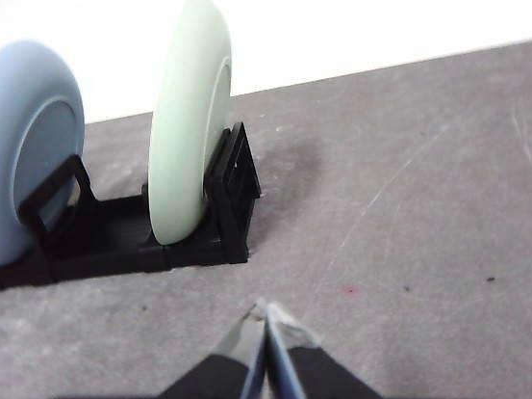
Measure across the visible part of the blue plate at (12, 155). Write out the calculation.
Physical span ≈ 17.9 cm
Edge pixels: (18, 41), (18, 259)
Span in pixels = 259 - 41 = 218 px
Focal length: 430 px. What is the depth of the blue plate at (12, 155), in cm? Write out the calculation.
Depth = focal length · physical span / span in pixels = 430 · 17.9 / 218 = 35.3 cm
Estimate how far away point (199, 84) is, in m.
0.281
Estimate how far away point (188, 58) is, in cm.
27.3
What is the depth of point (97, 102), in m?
0.778
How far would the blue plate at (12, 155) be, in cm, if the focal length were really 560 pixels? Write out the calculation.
Depth = focal length · physical span / span in pixels = 560 · 17.9 / 218 = 46.0 cm
